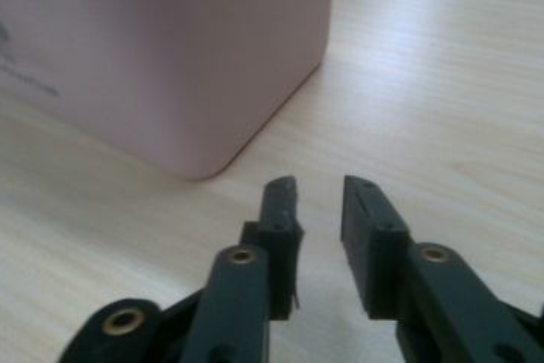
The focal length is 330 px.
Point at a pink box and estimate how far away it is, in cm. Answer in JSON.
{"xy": [170, 73], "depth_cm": 11.5}
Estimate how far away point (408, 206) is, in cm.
14.7
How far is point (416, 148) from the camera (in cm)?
16.9
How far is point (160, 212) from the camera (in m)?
0.151
